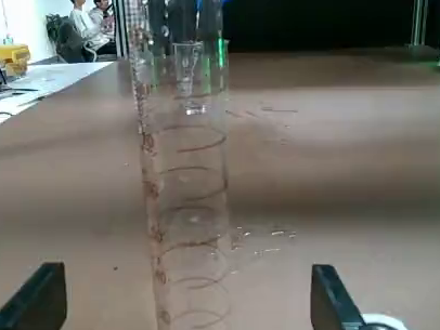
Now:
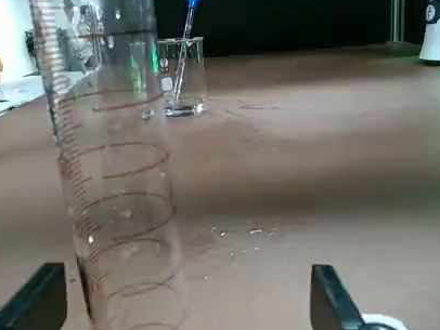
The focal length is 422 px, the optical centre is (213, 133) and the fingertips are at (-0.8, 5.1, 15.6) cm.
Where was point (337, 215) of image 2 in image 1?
[351, 220]
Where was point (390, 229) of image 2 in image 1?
[400, 236]
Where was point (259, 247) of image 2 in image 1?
[280, 247]
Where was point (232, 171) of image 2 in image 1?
[254, 173]
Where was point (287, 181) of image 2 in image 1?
[306, 185]
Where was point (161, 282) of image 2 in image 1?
[214, 279]
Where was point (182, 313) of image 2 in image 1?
[228, 303]
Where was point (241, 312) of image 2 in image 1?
[263, 305]
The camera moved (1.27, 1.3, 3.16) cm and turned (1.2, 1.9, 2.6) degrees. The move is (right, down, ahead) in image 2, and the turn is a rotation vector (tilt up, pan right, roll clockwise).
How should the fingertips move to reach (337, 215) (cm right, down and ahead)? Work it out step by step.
Same point in image 1: (351, 220)
Lens distortion: small
Corrected for the turn = (351, 220) rotated by (-1.2, -1.9, -2.6) degrees = (340, 222)
Disparity in y = 222 - 215 = 7 px, too small to triangulate
Estimated depth ≈ 31.4 cm
Right of the camera = (x - centre x) · depth / focal length = (337 - 213) · 31.4 / 422 = 9.2 cm
Down from the camera = (y - centre y) · depth / focal length = (215 - 133) · 31.4 / 422 = 6.1 cm
From the fingertips = (right, down, depth) - fingertips = (9.2, 6.1, 31.4) - (-0.8, 5.1, 15.6) = (10.0, 1.0, 15.8) cm
Between the fingers? no
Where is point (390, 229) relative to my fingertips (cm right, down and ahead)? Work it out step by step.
Same point in image 1: (400, 236)
Lens distortion: small
Corrected for the turn = (400, 236) rotated by (-1.2, -1.9, -2.6) degrees = (389, 236)
Disparity in y = 236 - 229 = 7 px, too small to triangulate
Estimated depth ≈ 28.6 cm
Right of the camera = (x - centre x) · depth / focal length = (390 - 213) · 28.6 / 422 = 12.0 cm
Down from the camera = (y - centre y) · depth / focal length = (229 - 133) · 28.6 / 422 = 6.5 cm
From the fingertips = (right, down, depth) - fingertips = (12.0, 6.5, 28.6) - (-0.8, 5.1, 15.6) = (12.8, 1.4, 13.0) cm
Between the fingers? no
